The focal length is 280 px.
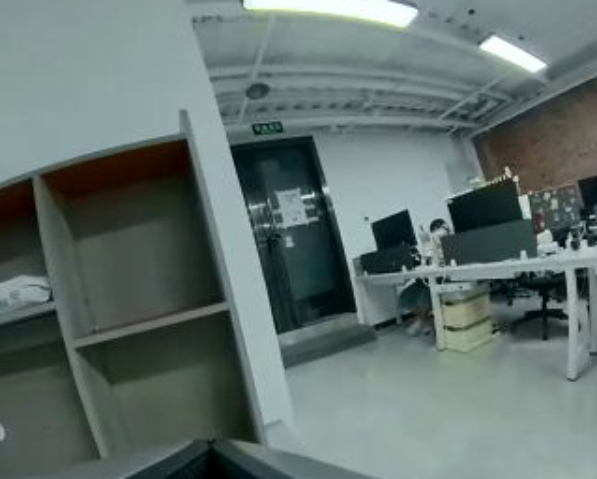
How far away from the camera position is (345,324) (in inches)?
138.22

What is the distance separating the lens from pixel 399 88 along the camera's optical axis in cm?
330.7

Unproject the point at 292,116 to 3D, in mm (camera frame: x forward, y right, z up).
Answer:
(3457, -23, 1474)

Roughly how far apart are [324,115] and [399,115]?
3.938 feet

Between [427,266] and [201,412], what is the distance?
267.0 centimetres

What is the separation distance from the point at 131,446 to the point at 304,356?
2789 mm

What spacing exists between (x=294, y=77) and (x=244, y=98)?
1.701 feet

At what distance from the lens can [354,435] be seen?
58.95 inches

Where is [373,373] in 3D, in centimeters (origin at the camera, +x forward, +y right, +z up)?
(237.8, 71.0, -113.9)

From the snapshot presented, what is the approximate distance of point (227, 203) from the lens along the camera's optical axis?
1.863ft

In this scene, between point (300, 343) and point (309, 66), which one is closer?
point (309, 66)

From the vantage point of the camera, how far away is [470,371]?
199.3cm

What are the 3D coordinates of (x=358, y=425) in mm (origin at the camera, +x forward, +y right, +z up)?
(1592, 442, -1140)

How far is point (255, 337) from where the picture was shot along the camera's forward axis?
538 millimetres

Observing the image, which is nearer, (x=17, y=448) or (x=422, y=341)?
(x=17, y=448)

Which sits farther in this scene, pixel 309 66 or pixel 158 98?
pixel 309 66

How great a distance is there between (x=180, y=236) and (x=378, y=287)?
355.9cm

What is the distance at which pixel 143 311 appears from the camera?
455 mm

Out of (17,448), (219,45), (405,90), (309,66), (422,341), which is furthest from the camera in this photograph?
(405,90)

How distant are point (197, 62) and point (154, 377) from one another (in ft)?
2.332

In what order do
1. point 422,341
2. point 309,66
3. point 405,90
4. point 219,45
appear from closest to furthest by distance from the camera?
point 219,45 → point 309,66 → point 422,341 → point 405,90

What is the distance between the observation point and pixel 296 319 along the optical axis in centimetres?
344.9

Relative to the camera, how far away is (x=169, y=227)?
507 millimetres
